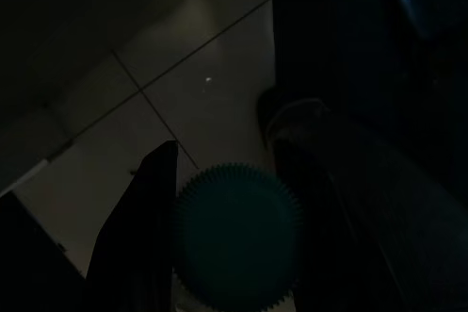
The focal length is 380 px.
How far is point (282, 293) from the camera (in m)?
0.075
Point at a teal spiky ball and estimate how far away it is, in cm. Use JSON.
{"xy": [236, 215], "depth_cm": 7.5}
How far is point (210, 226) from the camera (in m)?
0.076
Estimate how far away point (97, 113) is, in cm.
64.8
